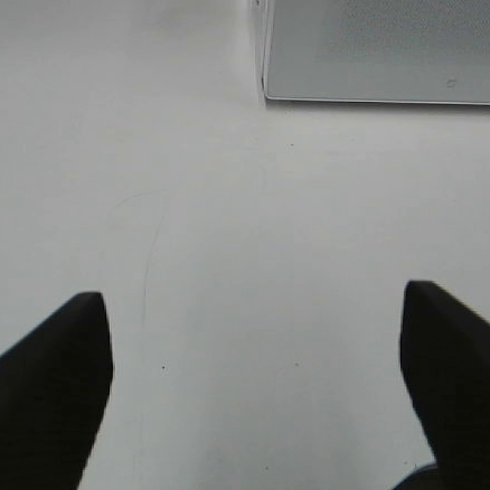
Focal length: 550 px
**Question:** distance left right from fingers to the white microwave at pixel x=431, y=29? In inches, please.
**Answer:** 5.7 in right.

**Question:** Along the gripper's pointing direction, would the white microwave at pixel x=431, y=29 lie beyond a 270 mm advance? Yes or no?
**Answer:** Yes.

